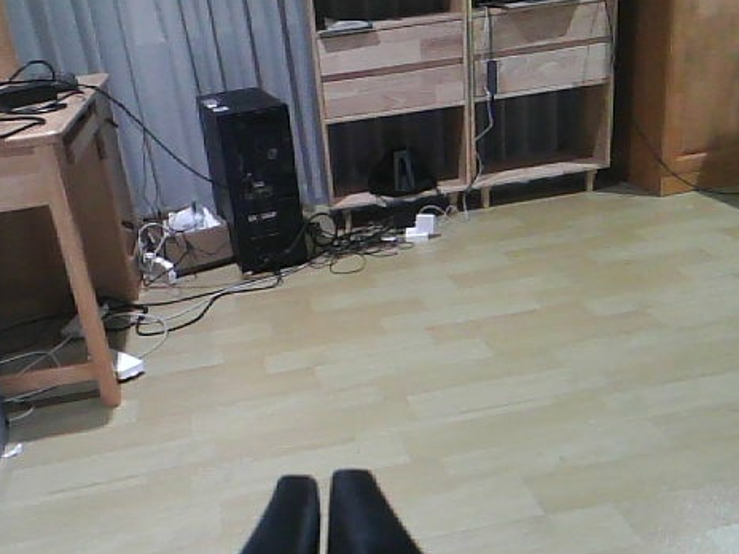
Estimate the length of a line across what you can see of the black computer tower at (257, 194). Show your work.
Physical span ≈ 60.7 cm
Opposite edges: (239, 89), (270, 269)
Span in pixels = √((270 - 239)² + (269 - 89)²) = 183 px
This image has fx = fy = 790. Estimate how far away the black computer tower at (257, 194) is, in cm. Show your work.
Depth = focal length · physical span / span in pixels = 790 · 60.7 / 183 = 262.0 cm
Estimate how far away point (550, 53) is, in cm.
307.1
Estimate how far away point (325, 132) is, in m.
2.798
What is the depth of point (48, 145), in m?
1.607
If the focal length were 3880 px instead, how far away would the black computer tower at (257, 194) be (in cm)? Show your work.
Depth = focal length · physical span / span in pixels = 3880 · 60.7 / 183 = 1287.0 cm
